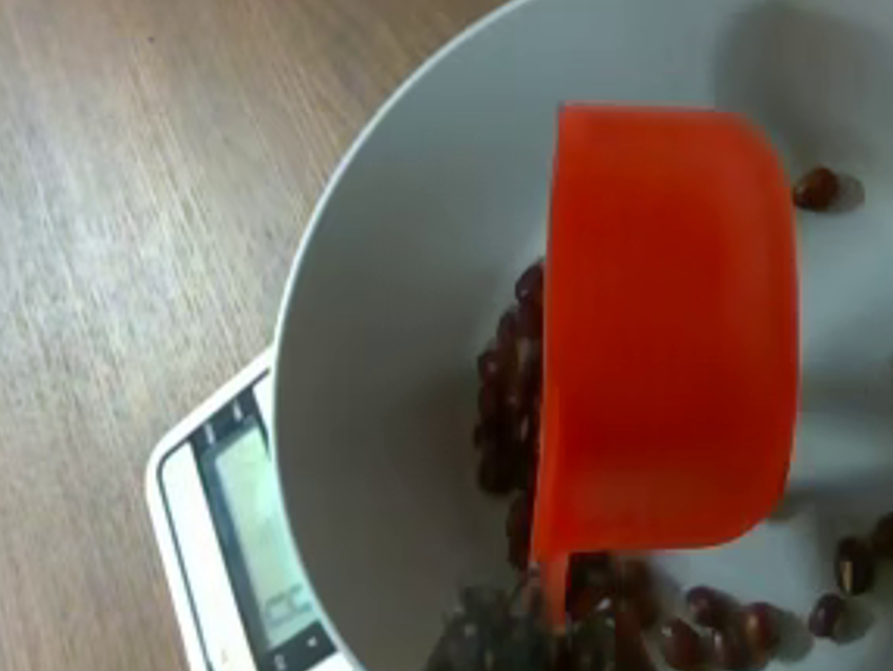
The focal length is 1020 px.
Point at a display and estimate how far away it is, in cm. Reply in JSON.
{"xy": [248, 488], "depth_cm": 24.1}
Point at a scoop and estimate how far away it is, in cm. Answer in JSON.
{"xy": [672, 347], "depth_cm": 10.7}
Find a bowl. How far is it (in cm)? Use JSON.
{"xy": [769, 35], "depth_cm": 15.7}
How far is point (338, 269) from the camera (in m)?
0.169
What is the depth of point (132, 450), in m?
0.284
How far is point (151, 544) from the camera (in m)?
0.272
